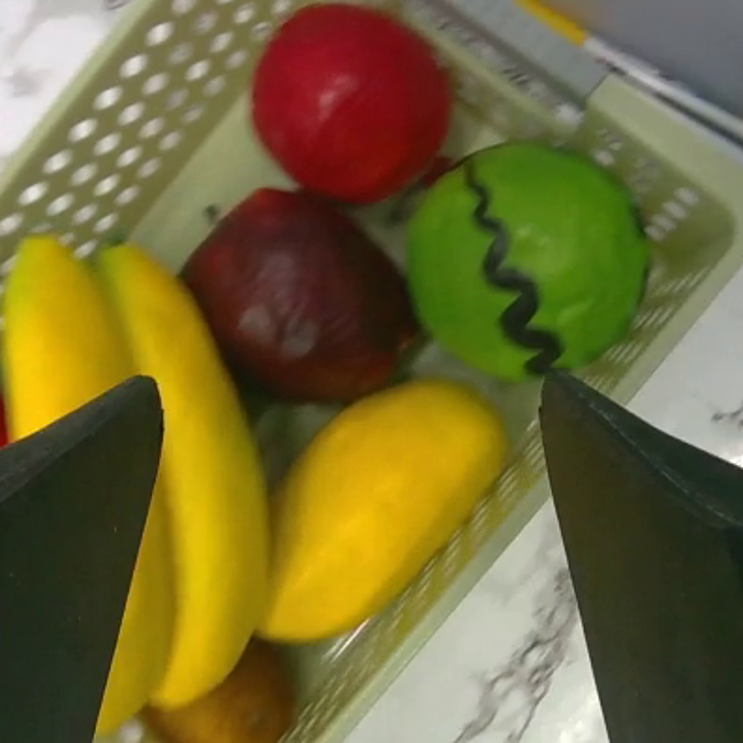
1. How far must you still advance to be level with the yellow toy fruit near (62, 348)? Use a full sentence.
Depth-wise, along the approach, the yellow toy fruit near (62, 348) lies in front of the fingers by 4 centimetres.
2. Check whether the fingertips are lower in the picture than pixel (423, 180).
Yes.
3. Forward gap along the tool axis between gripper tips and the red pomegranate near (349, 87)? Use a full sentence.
In the gripper's forward direction, the gap from the tips to the red pomegranate near (349, 87) measures 13 centimetres.
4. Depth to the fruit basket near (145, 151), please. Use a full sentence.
The distance between the lens and the fruit basket is 30 centimetres.
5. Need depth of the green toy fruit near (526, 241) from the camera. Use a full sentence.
The camera is separated from the green toy fruit near (526, 241) by 22 centimetres.
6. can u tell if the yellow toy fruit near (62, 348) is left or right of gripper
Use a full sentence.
From the hand's current position, the yellow toy fruit near (62, 348) is to the left.
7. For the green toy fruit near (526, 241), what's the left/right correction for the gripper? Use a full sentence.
Lining my fingers up with the green toy fruit near (526, 241) takes a sideways move of 5 centimetres to the right.
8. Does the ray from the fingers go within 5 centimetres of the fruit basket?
No.
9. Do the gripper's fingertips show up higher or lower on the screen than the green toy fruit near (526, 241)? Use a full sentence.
The gripper's fingertips are lower in the picture.
